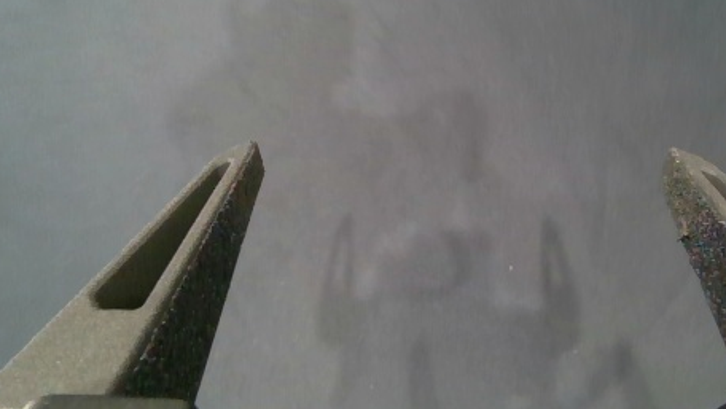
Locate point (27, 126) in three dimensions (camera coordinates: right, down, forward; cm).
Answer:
(-17.8, -4.2, 29.4)

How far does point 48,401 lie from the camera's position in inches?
2.64

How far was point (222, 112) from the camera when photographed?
0.284 meters

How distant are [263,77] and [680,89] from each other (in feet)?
0.743

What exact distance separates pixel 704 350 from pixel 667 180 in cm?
18.9

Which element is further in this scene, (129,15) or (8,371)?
(129,15)

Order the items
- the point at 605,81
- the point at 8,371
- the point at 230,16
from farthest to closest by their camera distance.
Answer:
the point at 230,16 > the point at 605,81 > the point at 8,371

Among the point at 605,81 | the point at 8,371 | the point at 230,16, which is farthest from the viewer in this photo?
the point at 230,16

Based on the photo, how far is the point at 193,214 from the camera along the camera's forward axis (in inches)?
4.05

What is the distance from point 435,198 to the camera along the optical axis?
271mm

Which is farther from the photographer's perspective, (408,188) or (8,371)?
(408,188)

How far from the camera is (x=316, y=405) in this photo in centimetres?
27.4

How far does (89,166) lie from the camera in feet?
0.950

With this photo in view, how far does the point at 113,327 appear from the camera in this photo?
0.078 m

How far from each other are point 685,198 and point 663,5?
210mm

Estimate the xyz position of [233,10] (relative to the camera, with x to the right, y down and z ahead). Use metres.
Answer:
(-0.070, -0.107, 0.286)

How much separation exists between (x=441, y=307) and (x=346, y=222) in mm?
67

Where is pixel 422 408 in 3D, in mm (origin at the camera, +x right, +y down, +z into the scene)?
(31, 104, 268)

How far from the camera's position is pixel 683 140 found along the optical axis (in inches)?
10.19

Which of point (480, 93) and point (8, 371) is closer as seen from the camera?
point (8, 371)

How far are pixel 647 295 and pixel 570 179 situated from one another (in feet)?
0.238

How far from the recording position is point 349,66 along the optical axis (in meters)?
0.278

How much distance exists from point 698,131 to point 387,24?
0.178 meters
